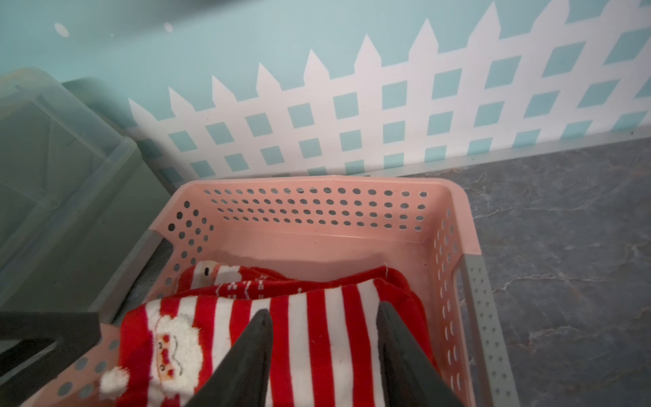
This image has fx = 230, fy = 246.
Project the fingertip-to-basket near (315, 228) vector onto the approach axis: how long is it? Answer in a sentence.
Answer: Along where the gripper points, the separation between its tips and the basket is 174 millimeters.
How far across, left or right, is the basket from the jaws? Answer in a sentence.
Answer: The side-to-side move that centers the gripper on the basket is 8 millimeters left.
